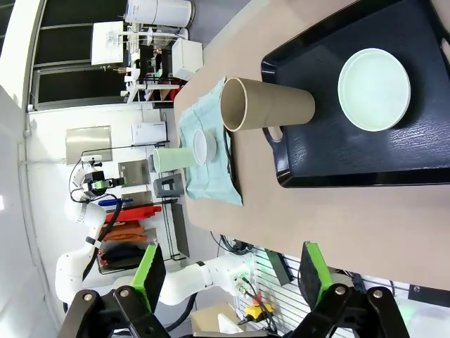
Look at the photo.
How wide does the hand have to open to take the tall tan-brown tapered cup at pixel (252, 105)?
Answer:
7.0 cm
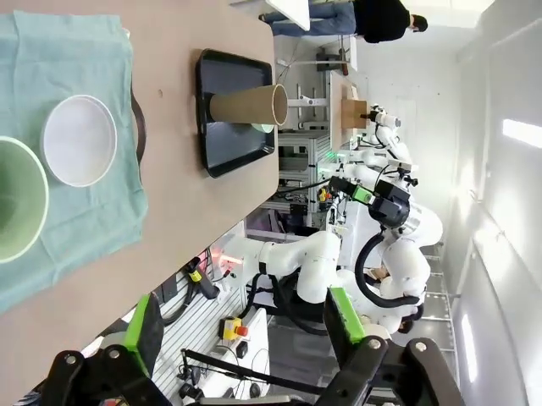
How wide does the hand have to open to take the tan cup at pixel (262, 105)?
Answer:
7.0 cm
